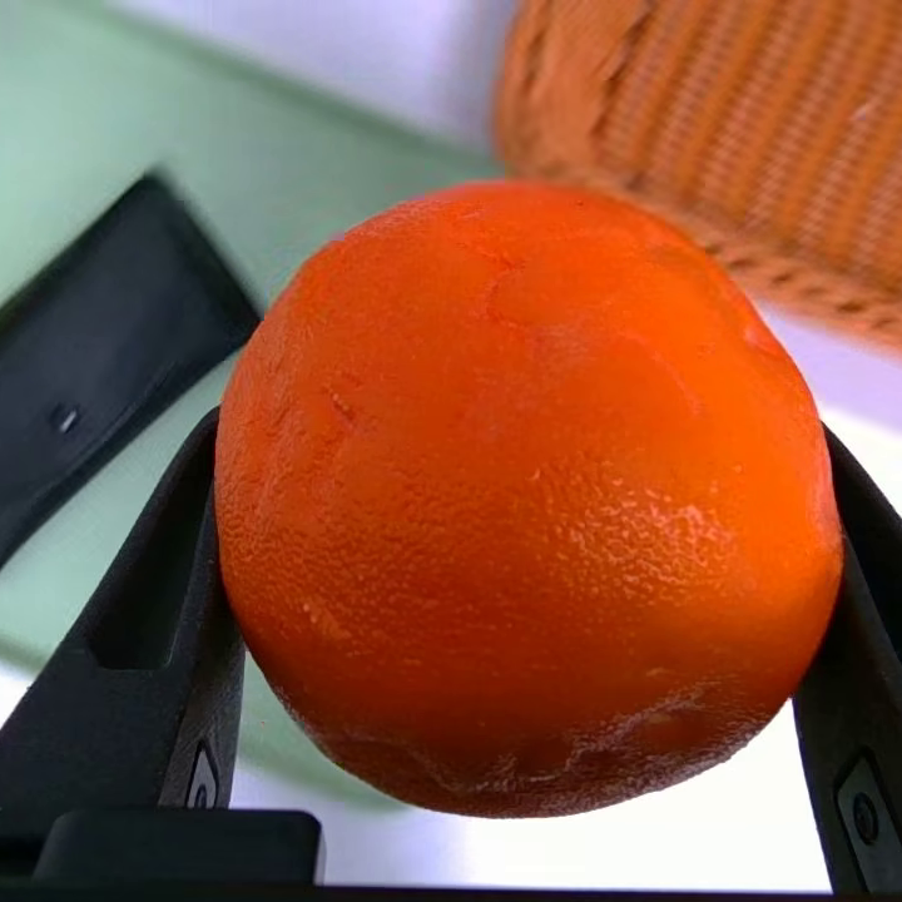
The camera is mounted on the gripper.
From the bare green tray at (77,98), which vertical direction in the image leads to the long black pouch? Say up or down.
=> down
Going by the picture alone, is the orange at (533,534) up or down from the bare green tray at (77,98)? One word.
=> down
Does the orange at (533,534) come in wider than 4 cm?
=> yes
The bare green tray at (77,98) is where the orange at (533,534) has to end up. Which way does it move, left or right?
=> left
